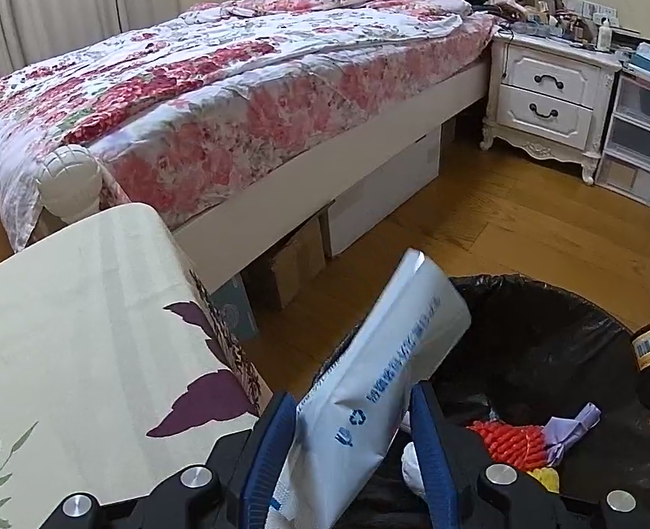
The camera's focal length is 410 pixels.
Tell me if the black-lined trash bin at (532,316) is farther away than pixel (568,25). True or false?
False

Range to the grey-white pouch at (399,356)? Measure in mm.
About 114 millimeters

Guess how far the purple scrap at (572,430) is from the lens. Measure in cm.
About 25.7 centimeters

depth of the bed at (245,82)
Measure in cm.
About 68.9 centimeters

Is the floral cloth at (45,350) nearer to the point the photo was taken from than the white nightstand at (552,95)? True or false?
True

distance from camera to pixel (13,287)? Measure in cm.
About 25.1 centimeters

